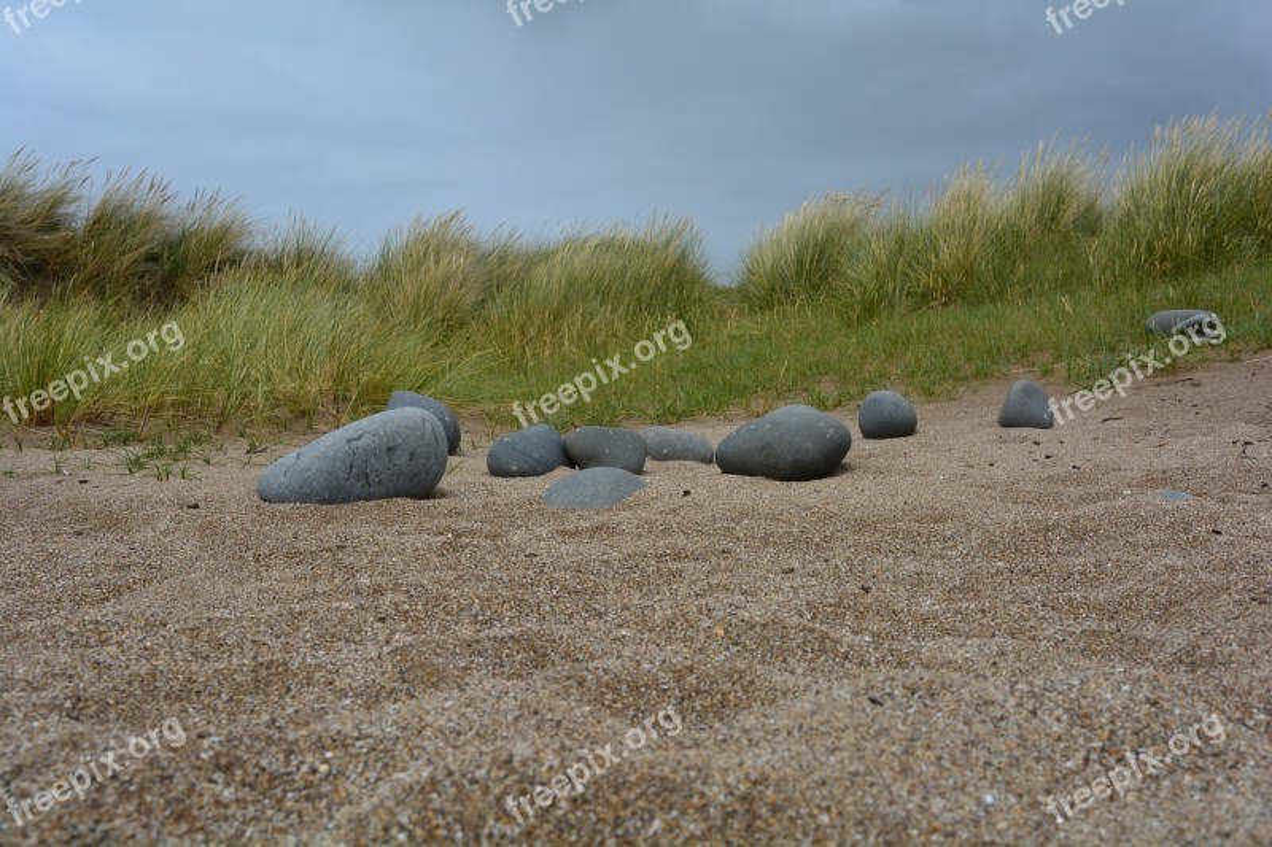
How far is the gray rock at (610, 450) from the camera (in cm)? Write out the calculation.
Edges: (563, 444), (646, 452)
Physical size ≈ 34.3 cm
Size in the image = √((646 − 563)² + (452 − 444)²) = 83 px
Focal length ≈ 1010 px
Distance = focal length × physical size / size in the image = 1010 × 34.3 / 83 = 417.4 cm
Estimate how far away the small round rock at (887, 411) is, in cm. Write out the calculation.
Edges: (857, 414), (917, 414)
Physical size ≈ 29.4 cm
Size in the image = 917 − 857 = 60 px
Distance = focal length × physical size / size in the image = 1010 × 29.4 / 60 = 494.9 cm
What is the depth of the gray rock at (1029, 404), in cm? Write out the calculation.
Edges: (997, 418), (1054, 418)
Physical size ≈ 28.4 cm
Size in the image = 1054 − 997 = 57 px
Distance = focal length × physical size / size in the image = 1010 × 28.4 / 57 = 503.2 cm
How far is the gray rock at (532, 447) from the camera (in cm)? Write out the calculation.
Edges: (486, 464), (563, 443)
Physical size ≈ 33.3 cm
Size in the image = √((563 − 486)² + (464 − 443)²) = 80 px
Distance = focal length × physical size / size in the image = 1010 × 33.3 / 80 = 420.4 cm
